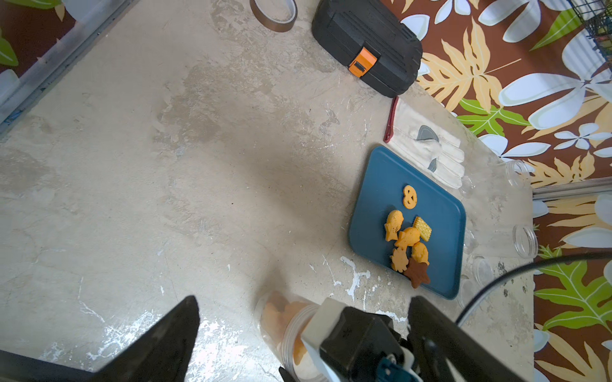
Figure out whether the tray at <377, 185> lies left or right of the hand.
right
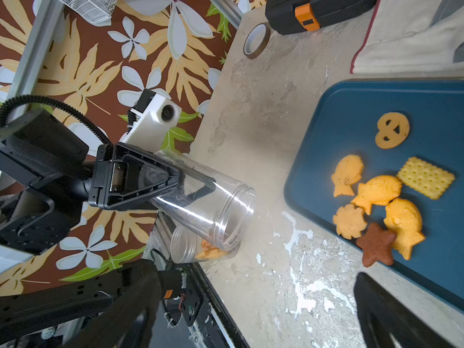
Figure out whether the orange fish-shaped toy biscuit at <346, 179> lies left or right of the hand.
right
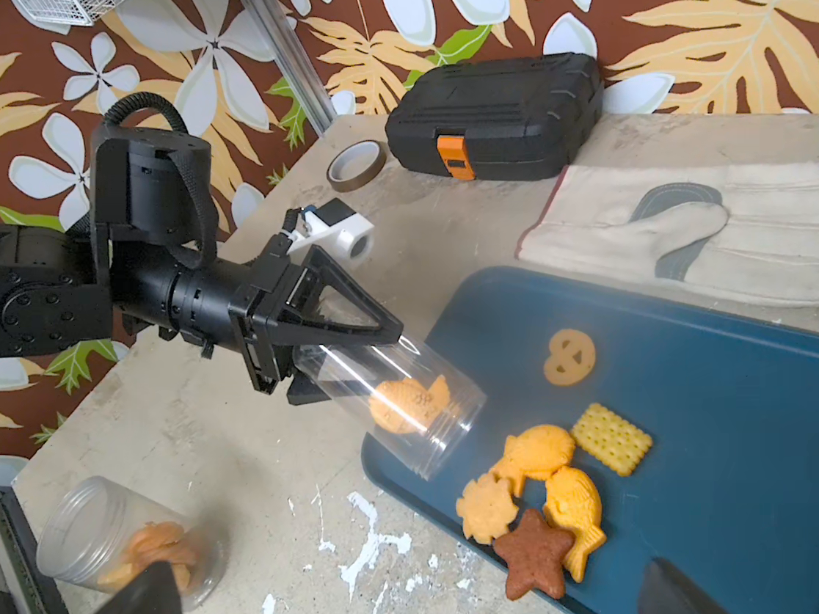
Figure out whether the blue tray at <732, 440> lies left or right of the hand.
right
